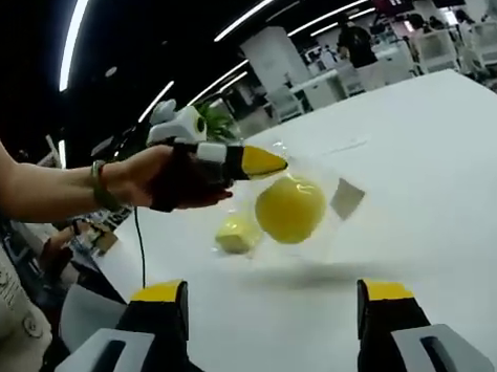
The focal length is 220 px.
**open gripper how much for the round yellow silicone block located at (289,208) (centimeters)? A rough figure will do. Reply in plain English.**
The round yellow silicone block located at (289,208) measures 7 centimeters across.

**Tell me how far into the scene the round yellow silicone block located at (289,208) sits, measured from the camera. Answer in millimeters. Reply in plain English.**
The z-distance from the camera to the round yellow silicone block located at (289,208) is 240 millimeters.

